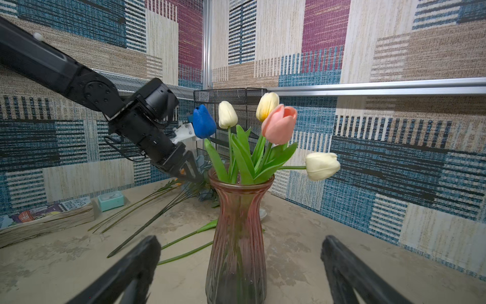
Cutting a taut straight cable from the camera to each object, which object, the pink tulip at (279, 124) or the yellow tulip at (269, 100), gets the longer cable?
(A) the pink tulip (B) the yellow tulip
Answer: (B) the yellow tulip
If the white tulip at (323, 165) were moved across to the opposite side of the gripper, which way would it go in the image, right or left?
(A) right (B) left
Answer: (B) left
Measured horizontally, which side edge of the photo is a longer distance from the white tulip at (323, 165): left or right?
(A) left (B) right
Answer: (A) left
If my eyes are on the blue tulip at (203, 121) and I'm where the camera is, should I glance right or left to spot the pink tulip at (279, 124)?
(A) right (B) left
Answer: (A) right
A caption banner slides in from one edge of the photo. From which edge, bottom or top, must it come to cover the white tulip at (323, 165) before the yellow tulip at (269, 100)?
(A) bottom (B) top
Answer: (A) bottom
